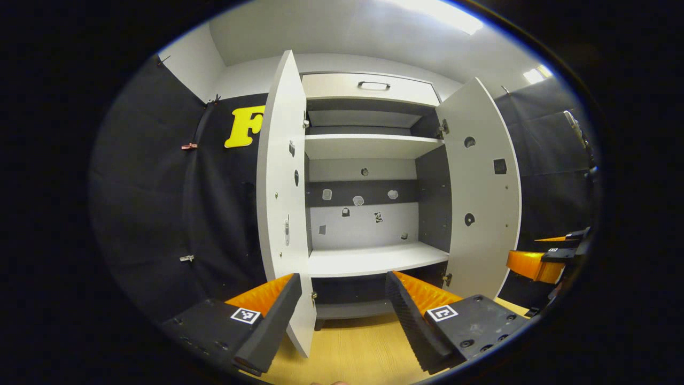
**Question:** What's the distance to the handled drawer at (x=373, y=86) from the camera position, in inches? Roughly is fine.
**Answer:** Approx. 19 inches.

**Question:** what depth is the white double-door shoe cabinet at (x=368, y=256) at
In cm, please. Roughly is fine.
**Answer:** Approx. 62 centimetres.

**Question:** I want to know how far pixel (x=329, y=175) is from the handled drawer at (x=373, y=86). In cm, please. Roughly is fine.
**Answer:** Approx. 46 centimetres.

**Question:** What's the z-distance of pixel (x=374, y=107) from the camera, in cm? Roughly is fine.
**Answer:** Approx. 54 centimetres.

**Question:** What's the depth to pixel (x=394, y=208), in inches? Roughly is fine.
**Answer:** Approx. 30 inches.

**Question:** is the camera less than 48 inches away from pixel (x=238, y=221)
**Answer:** Yes.

